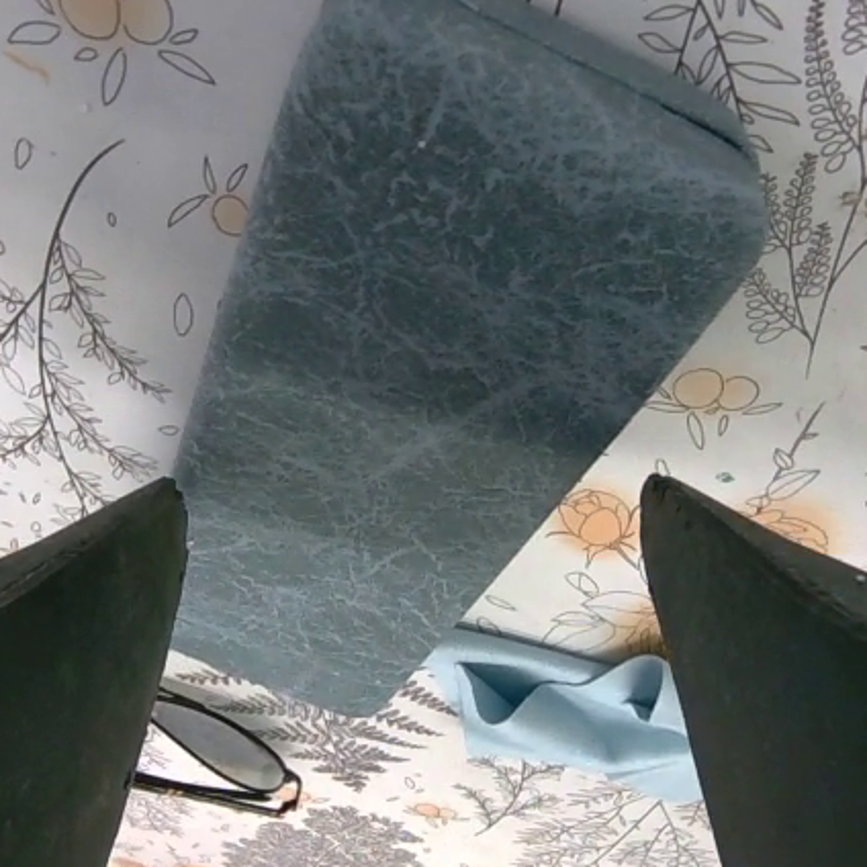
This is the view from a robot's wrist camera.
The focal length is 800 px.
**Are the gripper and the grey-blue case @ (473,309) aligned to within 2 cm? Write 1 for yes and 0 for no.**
0

